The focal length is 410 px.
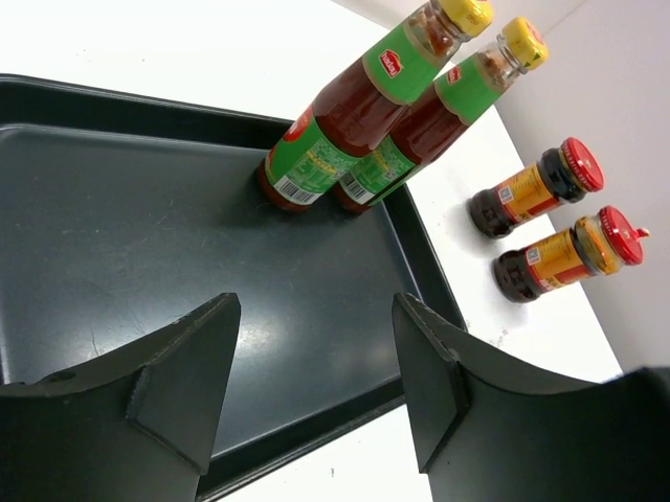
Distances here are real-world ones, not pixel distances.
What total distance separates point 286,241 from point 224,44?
198 millimetres

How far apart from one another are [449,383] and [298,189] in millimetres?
237

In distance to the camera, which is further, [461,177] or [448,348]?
[461,177]

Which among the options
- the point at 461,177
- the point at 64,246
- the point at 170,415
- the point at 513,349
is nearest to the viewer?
the point at 170,415

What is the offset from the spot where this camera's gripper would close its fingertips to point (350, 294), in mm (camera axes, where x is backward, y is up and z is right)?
(-183, -14, 23)

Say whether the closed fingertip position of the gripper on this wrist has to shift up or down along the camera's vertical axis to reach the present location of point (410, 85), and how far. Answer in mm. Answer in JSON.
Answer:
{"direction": "up", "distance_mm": 114}

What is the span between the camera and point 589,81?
2.249ft

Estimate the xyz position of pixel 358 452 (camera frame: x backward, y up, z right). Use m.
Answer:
(-0.279, -0.134, 0.021)

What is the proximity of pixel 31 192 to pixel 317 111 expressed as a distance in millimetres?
171

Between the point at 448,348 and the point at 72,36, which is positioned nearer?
the point at 448,348

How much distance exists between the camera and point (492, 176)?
60.8cm

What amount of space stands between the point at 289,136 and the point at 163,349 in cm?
22.1

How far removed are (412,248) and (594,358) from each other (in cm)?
37.0

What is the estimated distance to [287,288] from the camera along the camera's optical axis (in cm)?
29.8

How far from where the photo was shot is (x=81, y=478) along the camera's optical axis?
0.063 meters

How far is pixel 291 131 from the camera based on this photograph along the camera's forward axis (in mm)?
285

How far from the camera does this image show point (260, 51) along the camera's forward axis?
0.394m

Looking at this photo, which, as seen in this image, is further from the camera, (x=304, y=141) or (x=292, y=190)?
(x=292, y=190)

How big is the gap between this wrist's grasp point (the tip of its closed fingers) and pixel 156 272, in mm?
137

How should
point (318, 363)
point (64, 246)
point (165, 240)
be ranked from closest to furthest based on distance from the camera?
point (64, 246), point (165, 240), point (318, 363)

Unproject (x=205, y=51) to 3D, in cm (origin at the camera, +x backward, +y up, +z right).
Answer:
(-34.8, 17.6, -10.4)

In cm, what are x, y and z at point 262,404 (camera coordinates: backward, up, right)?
(-25.0, -9.1, -4.0)

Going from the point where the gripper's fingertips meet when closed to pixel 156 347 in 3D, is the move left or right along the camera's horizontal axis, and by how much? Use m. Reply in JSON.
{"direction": "left", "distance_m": 0.035}

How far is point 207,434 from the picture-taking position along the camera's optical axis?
0.375 ft

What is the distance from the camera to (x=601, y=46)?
2.198 feet

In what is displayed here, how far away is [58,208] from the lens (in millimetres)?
226

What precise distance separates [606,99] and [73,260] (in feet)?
2.601
